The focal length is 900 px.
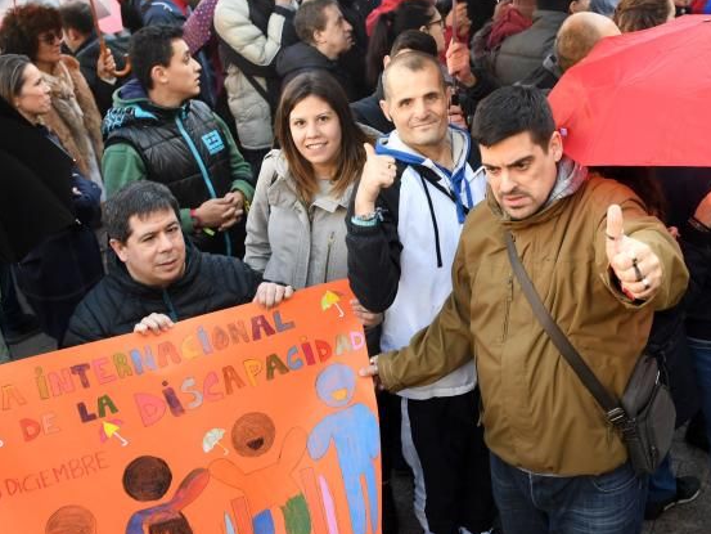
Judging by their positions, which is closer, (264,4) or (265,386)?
(265,386)

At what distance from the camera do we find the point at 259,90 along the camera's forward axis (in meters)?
5.40

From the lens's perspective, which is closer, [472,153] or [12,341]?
[472,153]

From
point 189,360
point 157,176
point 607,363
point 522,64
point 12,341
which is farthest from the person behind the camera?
point 12,341

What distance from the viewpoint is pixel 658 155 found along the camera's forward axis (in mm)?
2421

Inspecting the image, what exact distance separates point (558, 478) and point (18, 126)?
7.20ft

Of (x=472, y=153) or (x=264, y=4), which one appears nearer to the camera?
(x=472, y=153)

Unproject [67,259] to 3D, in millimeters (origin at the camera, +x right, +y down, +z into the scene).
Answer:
(-1333, -42, 4393)

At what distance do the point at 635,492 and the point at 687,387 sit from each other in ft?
2.00

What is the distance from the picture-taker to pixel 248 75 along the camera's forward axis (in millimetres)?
5412

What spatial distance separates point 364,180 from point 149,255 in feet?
2.53

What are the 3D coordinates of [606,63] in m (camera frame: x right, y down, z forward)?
(0.79, -0.64, 2.76)

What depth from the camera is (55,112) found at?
4944mm

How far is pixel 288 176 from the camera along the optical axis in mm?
3372

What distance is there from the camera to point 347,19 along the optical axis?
5.73 meters

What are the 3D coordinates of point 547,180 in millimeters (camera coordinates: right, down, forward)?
(536, -241, 2480)

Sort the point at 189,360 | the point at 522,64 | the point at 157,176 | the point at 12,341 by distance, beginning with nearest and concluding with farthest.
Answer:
the point at 189,360
the point at 157,176
the point at 522,64
the point at 12,341

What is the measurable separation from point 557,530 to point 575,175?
1.11 meters

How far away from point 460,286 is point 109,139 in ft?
6.27

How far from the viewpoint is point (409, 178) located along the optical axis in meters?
3.06

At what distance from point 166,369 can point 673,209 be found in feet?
5.78

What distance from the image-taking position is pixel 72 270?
4410mm

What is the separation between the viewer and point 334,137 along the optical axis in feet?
10.8
